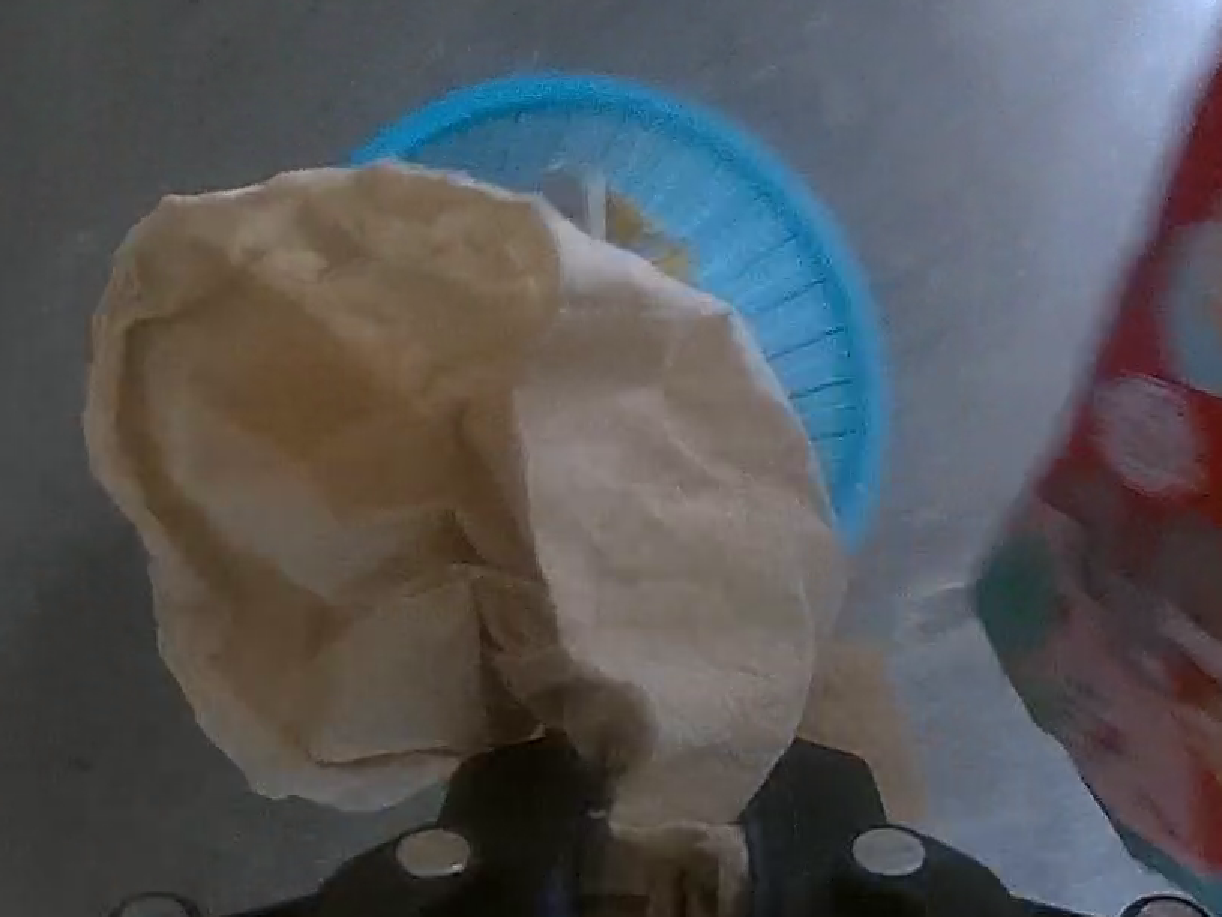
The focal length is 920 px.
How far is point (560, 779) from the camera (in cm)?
8.6
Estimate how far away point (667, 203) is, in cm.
38.0
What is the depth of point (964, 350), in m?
0.655
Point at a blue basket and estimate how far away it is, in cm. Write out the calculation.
Pixel: (814, 279)
Opposite edges: (472, 85), (886, 406)
Size in the image = √((886 − 472)² + (406 − 85)²) = 524 px
Actual size ≈ 21.2 cm
Distance = focal length × actual size ÷ size in the image = 920 × 21.2 ÷ 524 = 37.2 cm
